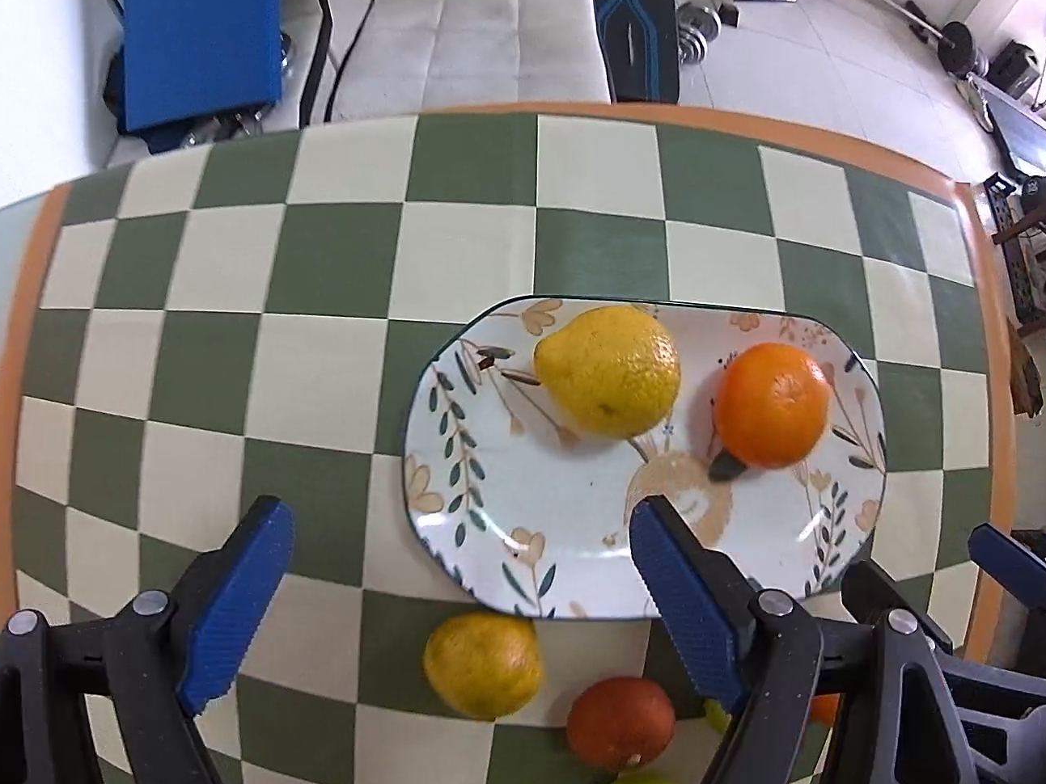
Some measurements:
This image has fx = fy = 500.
If the items were listed from top to bottom as they appear in the image, would the reddish-orange fruit at (619, 721) come after the lemon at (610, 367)?
yes

Suppose the picture is drawn on a screen starting at its bottom row. Which shows up first, the lemon or the reddish-orange fruit at (619, 721)?
the reddish-orange fruit

